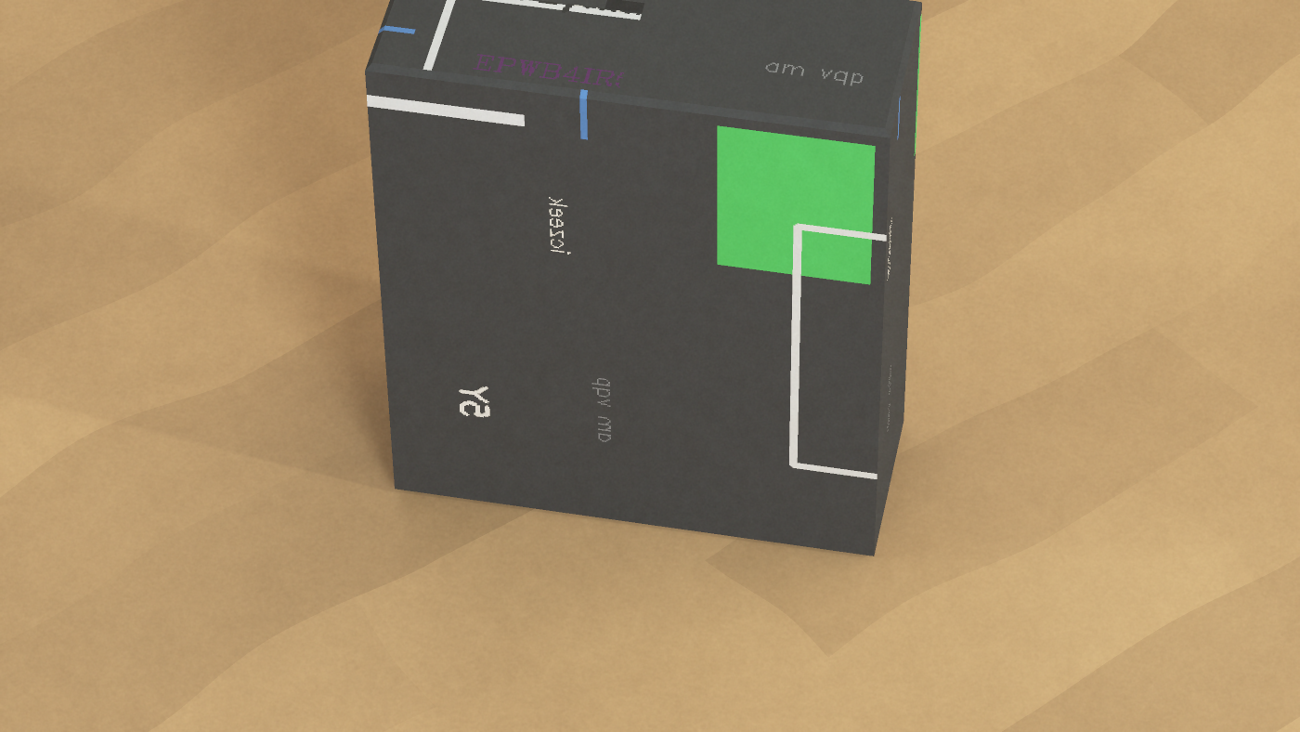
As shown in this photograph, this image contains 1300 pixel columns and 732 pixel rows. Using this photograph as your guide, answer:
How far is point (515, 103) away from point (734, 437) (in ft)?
0.21

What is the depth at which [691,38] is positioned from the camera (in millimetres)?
599

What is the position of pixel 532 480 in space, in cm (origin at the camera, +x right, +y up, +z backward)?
(-1.6, -1.6, -64.6)

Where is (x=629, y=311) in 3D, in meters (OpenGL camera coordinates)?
(-0.003, 0.007, -0.618)

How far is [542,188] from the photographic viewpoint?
1.985 ft

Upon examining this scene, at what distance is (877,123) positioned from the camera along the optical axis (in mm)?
587

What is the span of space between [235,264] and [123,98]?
4.1cm

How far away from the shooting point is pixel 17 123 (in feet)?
2.32

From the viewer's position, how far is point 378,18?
72.3 cm

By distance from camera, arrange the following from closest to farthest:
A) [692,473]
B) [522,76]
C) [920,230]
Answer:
[522,76], [692,473], [920,230]

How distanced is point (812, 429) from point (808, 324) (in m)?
0.02

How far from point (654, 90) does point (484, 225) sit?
0.03m

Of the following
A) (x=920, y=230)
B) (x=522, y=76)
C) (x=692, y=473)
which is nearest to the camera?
(x=522, y=76)

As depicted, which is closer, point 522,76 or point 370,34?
point 522,76

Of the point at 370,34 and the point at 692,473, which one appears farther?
the point at 370,34

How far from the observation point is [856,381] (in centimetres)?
61.9

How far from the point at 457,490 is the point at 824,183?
85 millimetres

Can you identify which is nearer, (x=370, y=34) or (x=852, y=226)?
(x=852, y=226)

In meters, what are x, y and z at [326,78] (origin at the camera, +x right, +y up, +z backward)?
(-0.050, 0.044, -0.714)

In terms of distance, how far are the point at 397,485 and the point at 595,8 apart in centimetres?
8.5

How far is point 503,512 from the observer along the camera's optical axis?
2.135 feet

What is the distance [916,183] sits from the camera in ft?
2.28

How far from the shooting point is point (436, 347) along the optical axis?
24.83 inches
